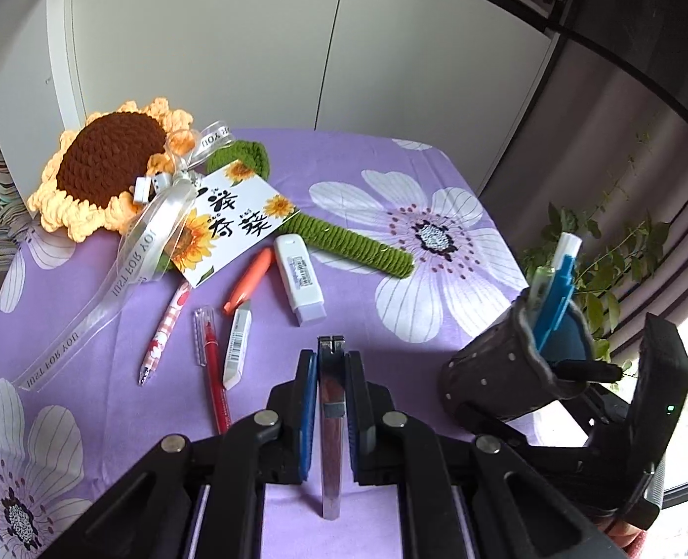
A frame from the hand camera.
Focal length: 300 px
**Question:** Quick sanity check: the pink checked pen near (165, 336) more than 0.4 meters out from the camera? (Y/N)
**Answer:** N

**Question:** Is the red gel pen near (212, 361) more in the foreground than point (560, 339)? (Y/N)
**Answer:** N

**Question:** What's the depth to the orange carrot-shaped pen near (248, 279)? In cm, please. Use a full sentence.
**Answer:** The camera sees the orange carrot-shaped pen near (248, 279) at a depth of 21.9 centimeters.

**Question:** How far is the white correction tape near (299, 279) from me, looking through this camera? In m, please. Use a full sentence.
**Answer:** Relative to the camera, the white correction tape near (299, 279) sits at a depth of 0.222 meters.

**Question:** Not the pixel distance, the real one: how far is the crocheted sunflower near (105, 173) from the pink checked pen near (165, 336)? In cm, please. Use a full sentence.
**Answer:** The distance separating the crocheted sunflower near (105, 173) and the pink checked pen near (165, 336) is roughly 16.4 centimeters.

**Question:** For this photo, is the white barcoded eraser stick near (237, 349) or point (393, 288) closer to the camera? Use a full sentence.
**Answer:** Out of the white barcoded eraser stick near (237, 349) and point (393, 288), closest to the camera is the white barcoded eraser stick near (237, 349).

